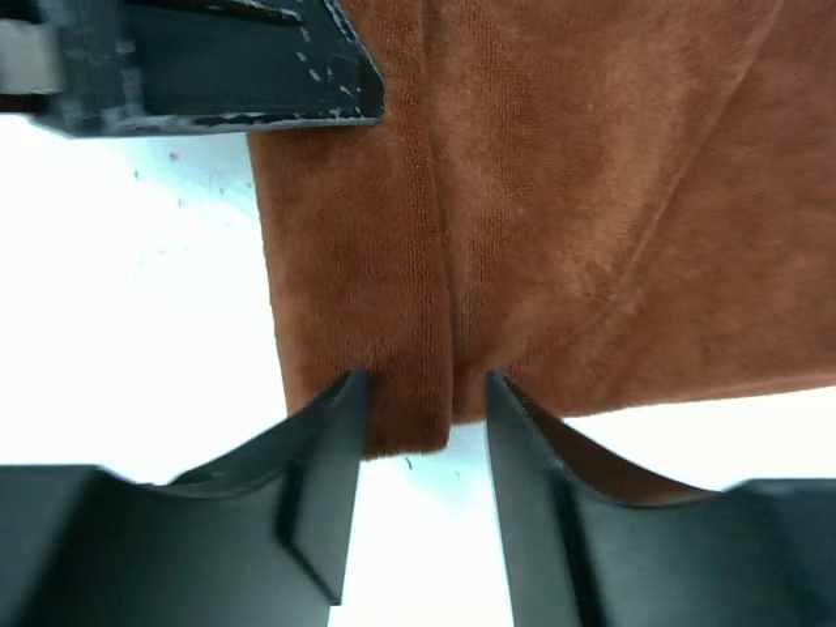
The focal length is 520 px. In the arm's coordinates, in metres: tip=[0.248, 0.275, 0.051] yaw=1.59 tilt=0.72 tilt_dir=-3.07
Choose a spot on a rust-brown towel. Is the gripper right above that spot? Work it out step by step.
Rust-brown towel: at (584, 208)
Where the gripper would land: (425, 376)
Gap right in the image ≈ 0.050 m
Gap up in the image ≈ 0.051 m
Image right, in the arm's axes = (cos(yaw), sin(yaw)) = (cos(1.59), sin(1.59)) = (-0.019, 1.000)
Image up, in the arm's axes = (-sin(yaw), cos(yaw)) = (-1.000, -0.019)
Move = gap right × image right + gap up × image up = 0.050 × (-0.019, 1.000) + 0.051 × (-1.000, -0.019) = (-0.052, 0.049) m
Target = tip + move = (0.248, 0.275) + (-0.052, 0.049) = (0.196, 0.324) m
Distance to move = √((-0.052)² + 0.049²) = 0.071 m
Lined up (within 0.02 m)? 0.071 ≥ 0.02, so no
